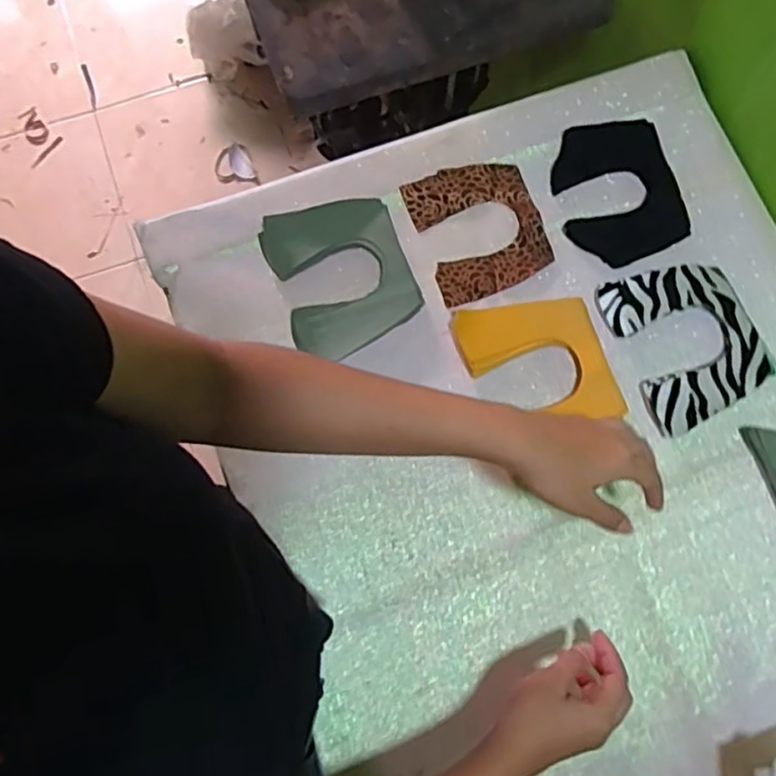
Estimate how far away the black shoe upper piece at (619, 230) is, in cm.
67.1
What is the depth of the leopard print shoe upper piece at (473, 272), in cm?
66.5
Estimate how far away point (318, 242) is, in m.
0.633
